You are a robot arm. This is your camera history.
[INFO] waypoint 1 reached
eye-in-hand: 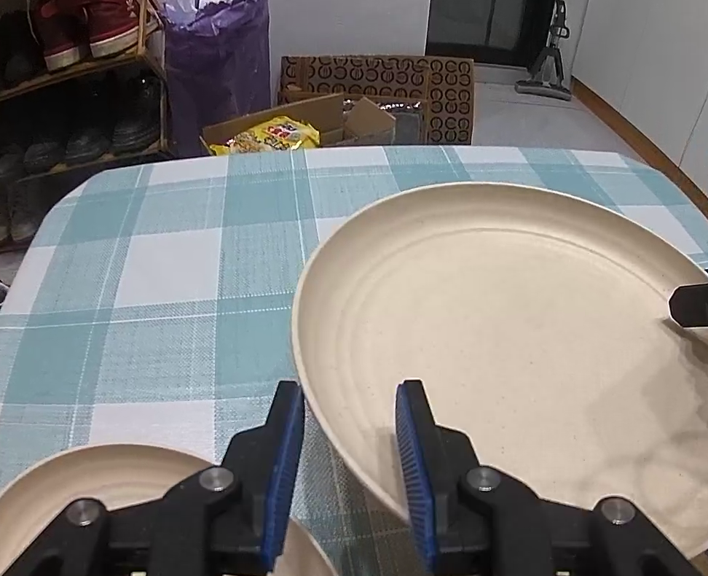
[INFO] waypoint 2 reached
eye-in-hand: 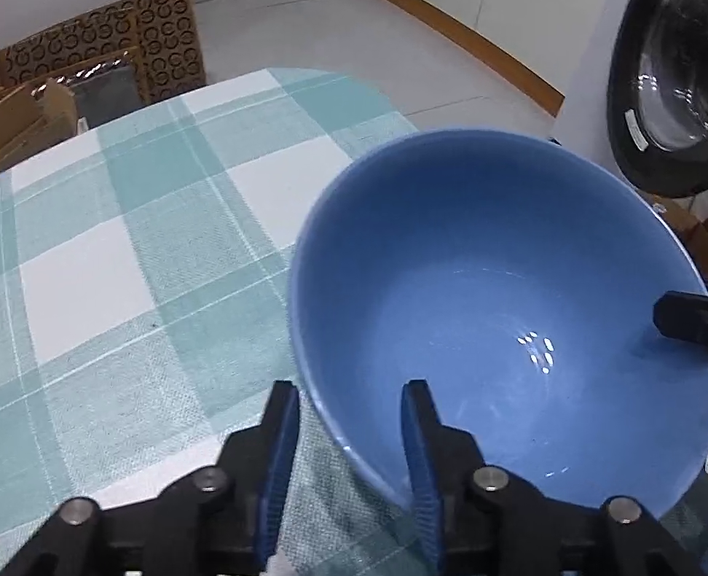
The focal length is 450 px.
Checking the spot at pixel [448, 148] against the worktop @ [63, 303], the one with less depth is the spot at pixel [448, 148].
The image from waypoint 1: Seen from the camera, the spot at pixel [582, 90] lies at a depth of one hundred seventy centimetres.
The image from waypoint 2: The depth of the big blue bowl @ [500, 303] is twenty-one centimetres.
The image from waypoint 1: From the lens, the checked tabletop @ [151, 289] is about twenty-nine centimetres away.
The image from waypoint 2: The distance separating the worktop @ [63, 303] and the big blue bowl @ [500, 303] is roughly twenty-four centimetres.
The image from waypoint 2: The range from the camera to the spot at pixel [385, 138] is thirty centimetres.
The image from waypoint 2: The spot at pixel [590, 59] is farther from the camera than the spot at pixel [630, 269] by sixty-three centimetres.
